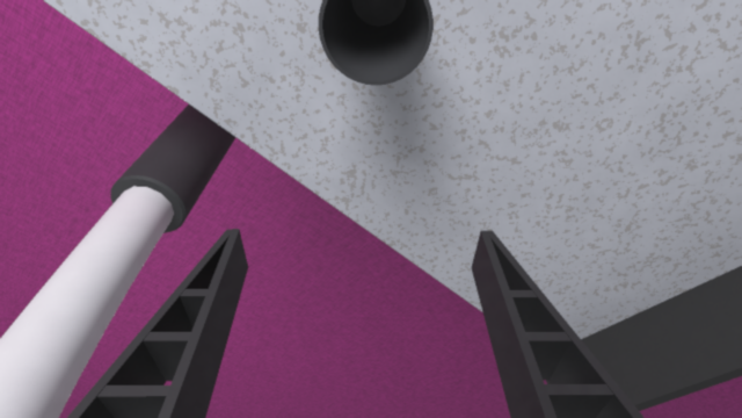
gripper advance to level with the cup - 294 millimetres
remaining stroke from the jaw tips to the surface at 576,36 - 316 millimetres
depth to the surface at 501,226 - 531 millimetres
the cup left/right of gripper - Right
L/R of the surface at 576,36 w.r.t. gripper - Right
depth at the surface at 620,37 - 385 millimetres
